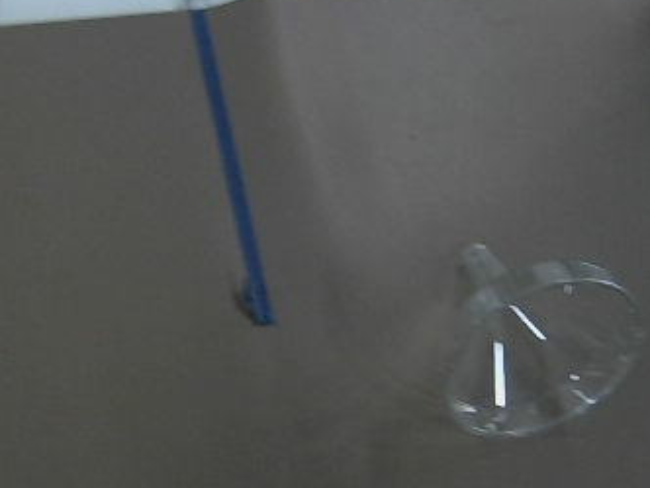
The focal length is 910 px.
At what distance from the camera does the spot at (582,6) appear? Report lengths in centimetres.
66.1
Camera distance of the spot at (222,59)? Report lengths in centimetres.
57.9
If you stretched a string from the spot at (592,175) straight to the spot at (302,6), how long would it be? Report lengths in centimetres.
22.1
